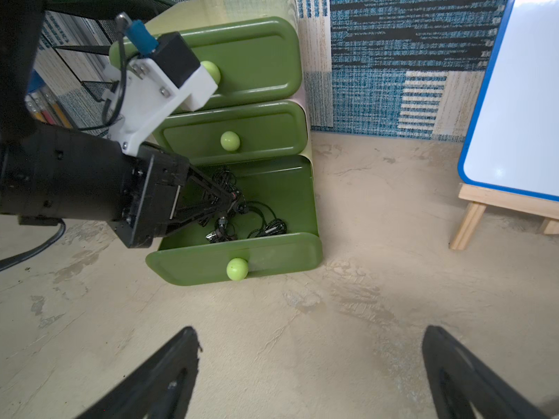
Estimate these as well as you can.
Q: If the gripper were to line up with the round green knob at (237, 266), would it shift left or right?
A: Going by the photo, left.
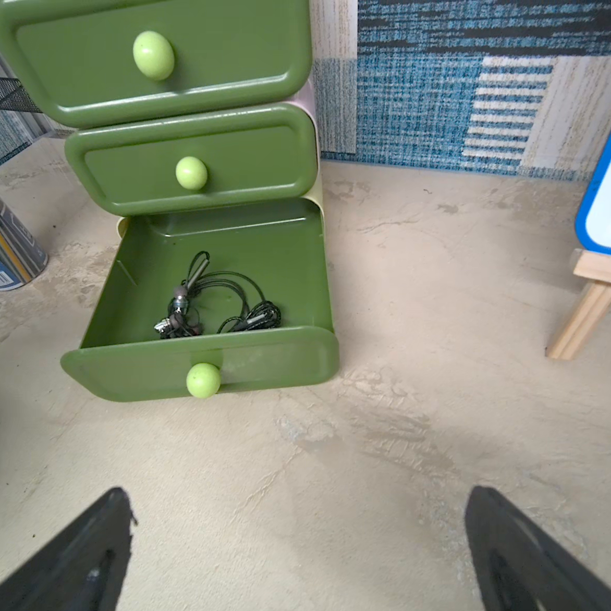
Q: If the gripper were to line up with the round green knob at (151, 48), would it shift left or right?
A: Going by the photo, left.
